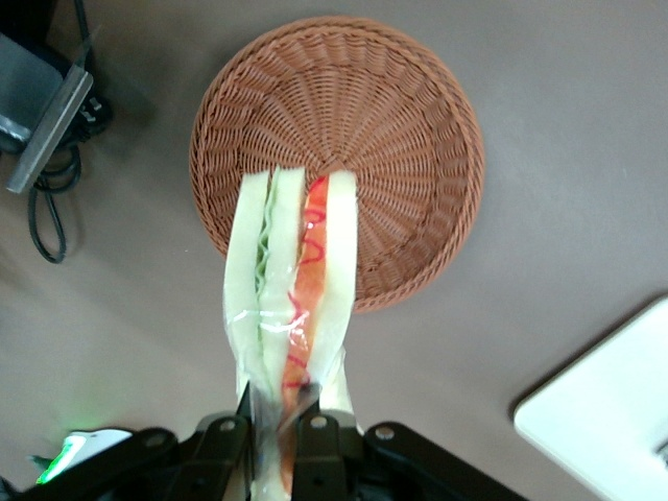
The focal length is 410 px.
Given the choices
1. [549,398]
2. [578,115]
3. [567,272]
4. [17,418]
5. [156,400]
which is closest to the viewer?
[578,115]

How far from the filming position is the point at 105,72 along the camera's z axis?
1.440 ft

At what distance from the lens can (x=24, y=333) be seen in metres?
0.582

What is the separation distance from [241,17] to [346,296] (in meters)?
0.377

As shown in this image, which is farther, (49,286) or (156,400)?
(156,400)

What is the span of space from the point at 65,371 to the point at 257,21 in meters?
0.558

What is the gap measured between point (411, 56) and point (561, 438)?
1.746 feet

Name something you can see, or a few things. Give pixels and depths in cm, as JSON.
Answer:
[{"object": "basket", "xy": [406, 136], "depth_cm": 41.7}, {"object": "tray", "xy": [611, 412], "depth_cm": 53.3}, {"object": "sandwich", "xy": [292, 292], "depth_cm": 14.4}]

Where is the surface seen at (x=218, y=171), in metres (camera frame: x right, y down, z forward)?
(-0.127, -0.090, 0.434)

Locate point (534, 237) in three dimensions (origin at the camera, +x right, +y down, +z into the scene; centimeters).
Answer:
(22.5, -2.1, 45.9)

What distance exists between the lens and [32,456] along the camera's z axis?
675 mm

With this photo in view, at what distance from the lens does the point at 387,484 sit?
4.10 inches

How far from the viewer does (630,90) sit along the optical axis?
39.6 cm

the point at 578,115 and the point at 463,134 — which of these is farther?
the point at 578,115

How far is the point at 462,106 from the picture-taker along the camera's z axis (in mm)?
365

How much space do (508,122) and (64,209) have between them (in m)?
0.533

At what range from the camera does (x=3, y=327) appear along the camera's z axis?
1.907 feet

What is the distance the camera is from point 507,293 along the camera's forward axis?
487 mm
